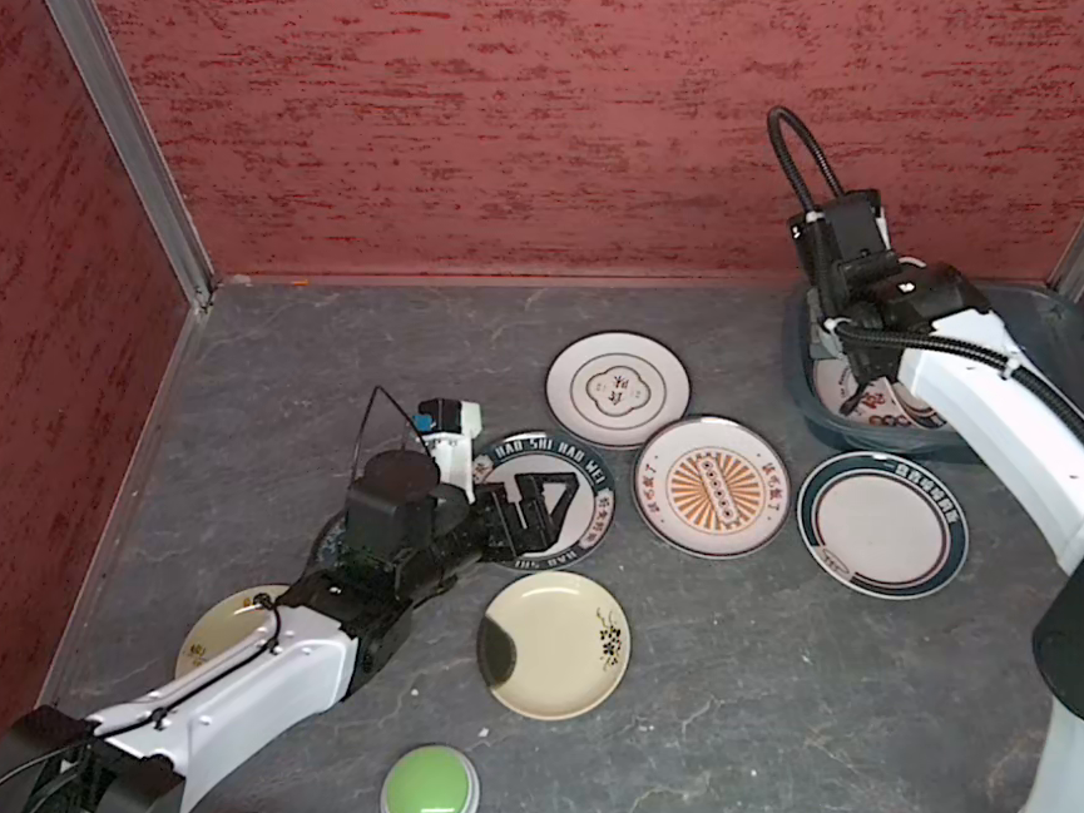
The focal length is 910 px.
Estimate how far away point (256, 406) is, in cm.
111.5
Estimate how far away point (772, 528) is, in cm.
99.3
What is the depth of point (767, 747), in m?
0.85
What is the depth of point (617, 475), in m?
1.04
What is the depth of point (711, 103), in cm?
106.1
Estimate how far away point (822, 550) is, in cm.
97.3
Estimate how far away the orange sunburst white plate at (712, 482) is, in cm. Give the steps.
Opposite edges: (634, 482), (790, 482)
Actual size ≈ 17.8 cm
Apparent size = 790 − 634 = 156 px
Distance = focal length × actual size / apparent size = 910 × 17.8 / 156 = 103.8 cm
